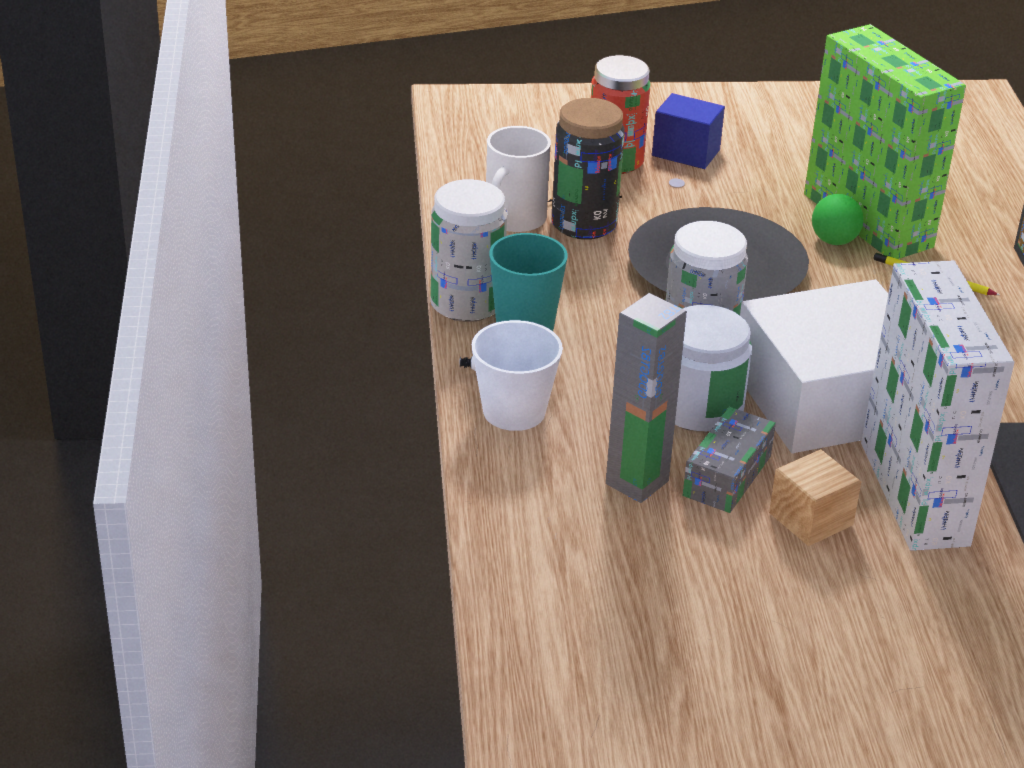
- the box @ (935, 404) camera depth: 1.6 metres
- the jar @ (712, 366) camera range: 1.8 metres
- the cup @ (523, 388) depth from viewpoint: 1.8 metres
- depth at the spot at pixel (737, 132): 2.3 metres
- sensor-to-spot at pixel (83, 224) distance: 2.9 metres
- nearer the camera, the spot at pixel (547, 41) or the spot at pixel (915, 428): The spot at pixel (915, 428)
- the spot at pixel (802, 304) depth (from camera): 1.9 metres
